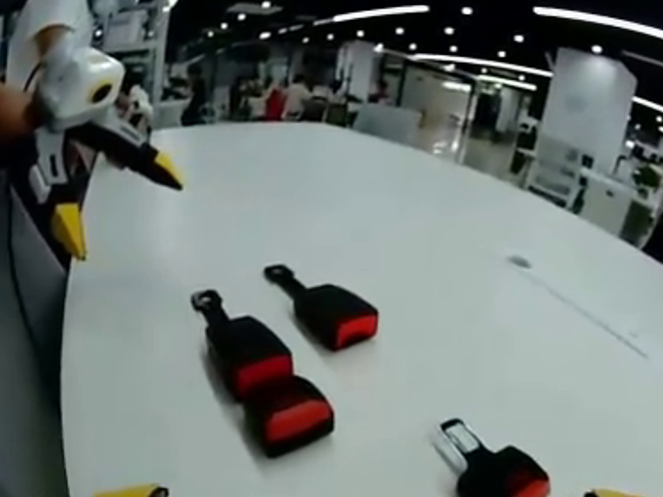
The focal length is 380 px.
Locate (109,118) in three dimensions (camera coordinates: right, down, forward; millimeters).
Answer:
(-228, -143, 327)

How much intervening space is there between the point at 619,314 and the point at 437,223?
355 mm

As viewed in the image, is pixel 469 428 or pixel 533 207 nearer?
pixel 469 428

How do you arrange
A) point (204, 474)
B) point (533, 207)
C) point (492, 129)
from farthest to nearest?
1. point (492, 129)
2. point (533, 207)
3. point (204, 474)

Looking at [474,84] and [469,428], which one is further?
[474,84]

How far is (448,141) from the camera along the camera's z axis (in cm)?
541.8

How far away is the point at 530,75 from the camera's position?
473.1cm

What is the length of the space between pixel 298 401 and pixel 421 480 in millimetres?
97

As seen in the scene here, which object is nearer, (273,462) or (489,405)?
(273,462)

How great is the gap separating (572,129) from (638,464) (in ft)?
16.36

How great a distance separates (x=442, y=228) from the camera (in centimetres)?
64.3

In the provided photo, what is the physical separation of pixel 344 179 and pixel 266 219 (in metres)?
0.33

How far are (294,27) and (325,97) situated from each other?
2022 mm

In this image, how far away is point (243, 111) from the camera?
5245 millimetres

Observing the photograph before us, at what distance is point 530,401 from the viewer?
10.91 inches

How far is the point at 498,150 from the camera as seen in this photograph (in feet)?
16.07

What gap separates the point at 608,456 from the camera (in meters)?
0.21

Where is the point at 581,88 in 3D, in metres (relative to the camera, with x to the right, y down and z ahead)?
(3.152, -2.275, 3.850)

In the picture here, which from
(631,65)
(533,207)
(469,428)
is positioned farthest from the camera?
(631,65)

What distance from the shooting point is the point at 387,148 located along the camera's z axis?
1.41m

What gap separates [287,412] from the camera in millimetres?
216

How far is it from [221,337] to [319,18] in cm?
693.9

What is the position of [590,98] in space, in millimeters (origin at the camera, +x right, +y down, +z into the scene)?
(3224, -2109, 3776)
